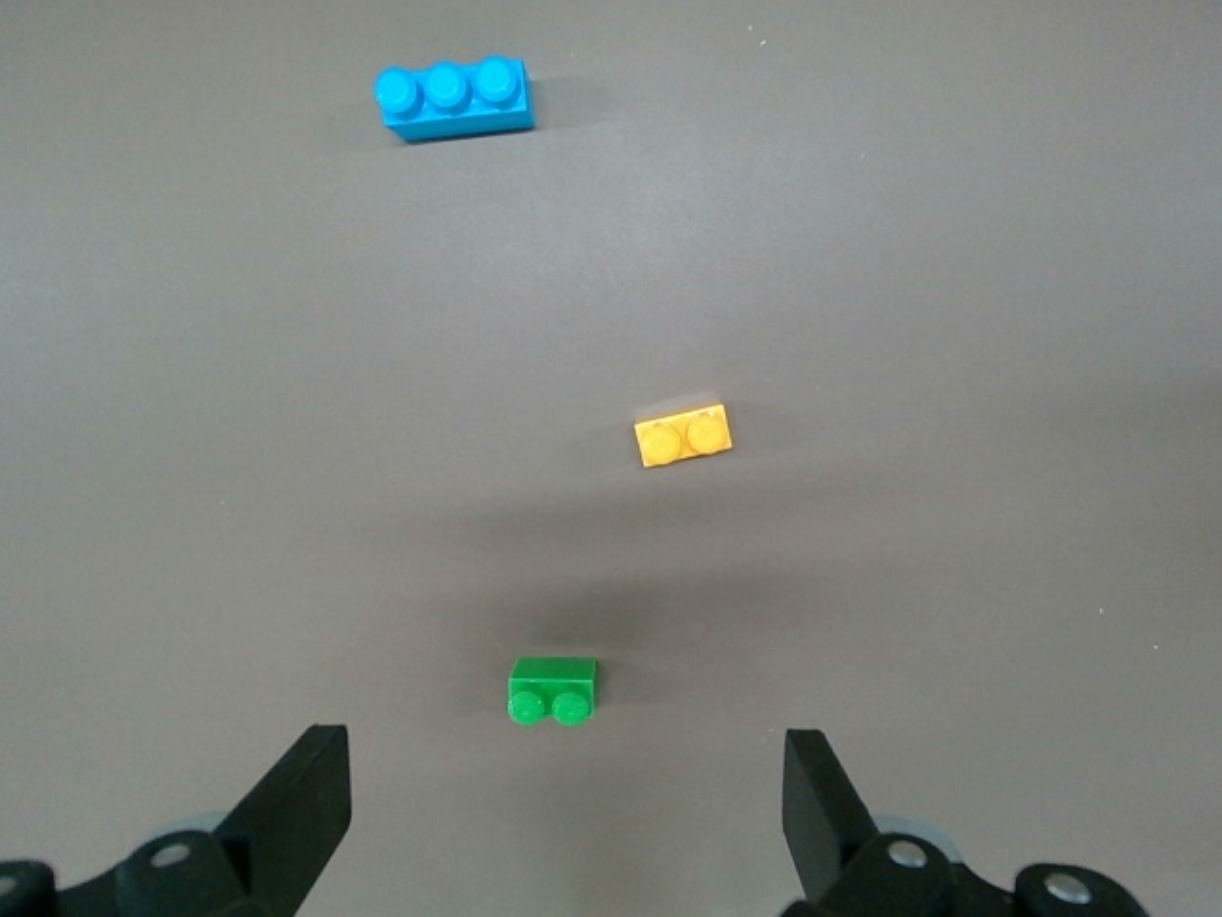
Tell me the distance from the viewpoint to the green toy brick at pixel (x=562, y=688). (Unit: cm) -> 53.9 cm.
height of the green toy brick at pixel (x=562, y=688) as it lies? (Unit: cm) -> 5.2 cm.
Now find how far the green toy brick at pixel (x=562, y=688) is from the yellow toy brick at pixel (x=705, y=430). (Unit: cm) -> 21.5 cm.
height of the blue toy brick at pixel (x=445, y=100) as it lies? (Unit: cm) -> 5.2 cm.
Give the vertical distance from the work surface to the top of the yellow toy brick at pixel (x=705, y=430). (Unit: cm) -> 4.9 cm.
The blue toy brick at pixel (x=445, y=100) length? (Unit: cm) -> 9.4 cm.
